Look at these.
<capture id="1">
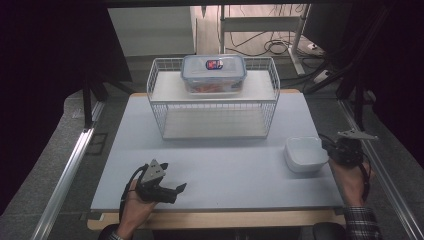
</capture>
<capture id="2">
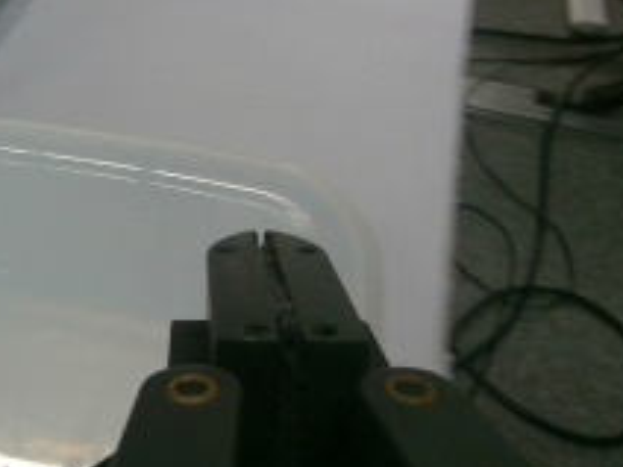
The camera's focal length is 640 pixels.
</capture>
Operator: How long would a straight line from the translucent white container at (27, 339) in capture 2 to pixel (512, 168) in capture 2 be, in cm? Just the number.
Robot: 114.3
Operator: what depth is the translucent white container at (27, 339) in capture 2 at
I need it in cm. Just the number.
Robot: 18.3
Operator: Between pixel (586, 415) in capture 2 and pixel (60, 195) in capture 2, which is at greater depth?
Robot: pixel (586, 415) in capture 2
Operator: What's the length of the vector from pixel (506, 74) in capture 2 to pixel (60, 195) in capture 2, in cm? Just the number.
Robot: 130.5
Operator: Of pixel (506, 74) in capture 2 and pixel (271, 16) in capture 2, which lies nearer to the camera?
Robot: pixel (271, 16) in capture 2
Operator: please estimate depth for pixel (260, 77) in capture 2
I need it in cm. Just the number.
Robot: 26.8
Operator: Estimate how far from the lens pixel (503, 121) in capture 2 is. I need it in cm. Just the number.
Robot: 130.3
